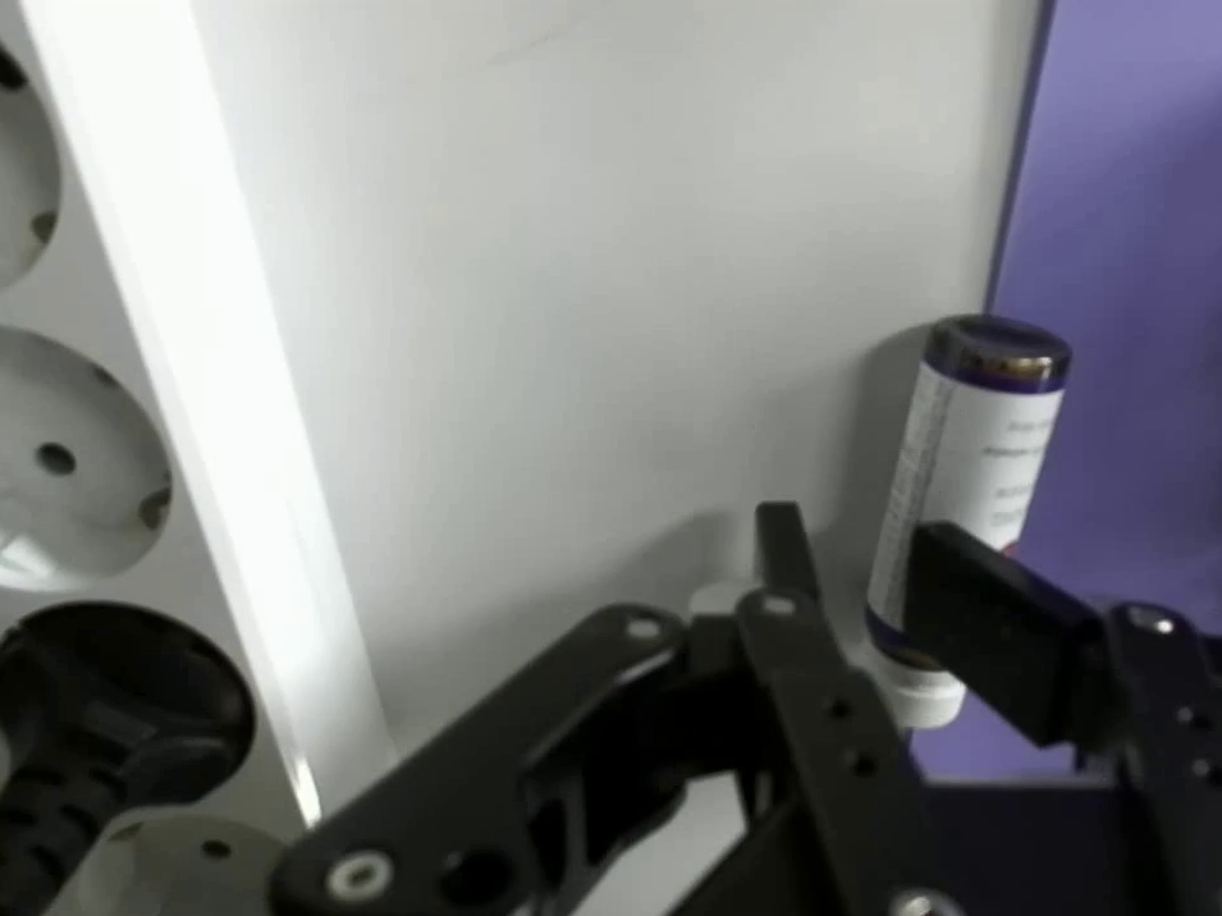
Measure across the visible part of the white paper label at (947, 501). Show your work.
Real size ≈ 2.3 cm
Opposite edges: (893, 489), (1024, 520)
Size in the image = √((1024 - 893)² + (520 - 489)²) = 135 px
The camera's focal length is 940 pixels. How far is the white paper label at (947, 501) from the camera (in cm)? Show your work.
Depth = focal length × real size / size in the image = 940 × 2.3 / 135 = 16.0 cm
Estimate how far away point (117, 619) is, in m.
0.140
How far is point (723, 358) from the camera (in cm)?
17.2
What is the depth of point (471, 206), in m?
0.158
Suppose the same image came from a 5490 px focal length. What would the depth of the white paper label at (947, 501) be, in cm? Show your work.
Depth = focal length × real size / size in the image = 5490 × 2.3 / 135 = 93.5 cm
